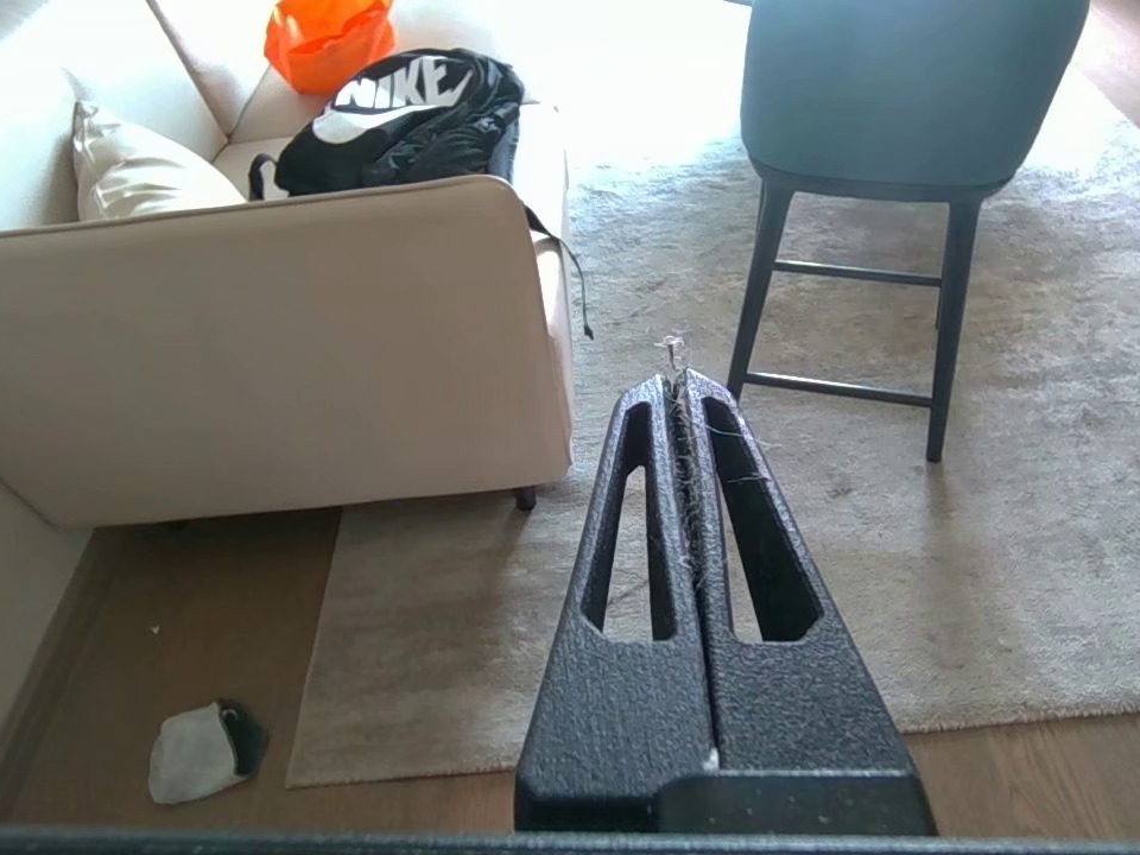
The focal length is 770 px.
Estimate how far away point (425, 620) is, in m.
1.22
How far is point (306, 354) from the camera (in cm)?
97.7
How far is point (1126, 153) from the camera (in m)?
1.92
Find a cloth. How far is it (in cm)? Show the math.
Position in the image: (189, 755)
Edges: (190, 710), (218, 792)
Size in pixels = √((218 − 190)² + (792 − 710)²) = 87 px
Actual size ≈ 12.3 cm
Distance = focal length × actual size ÷ size in pixels = 770 × 12.3 ÷ 87 = 108.9 cm
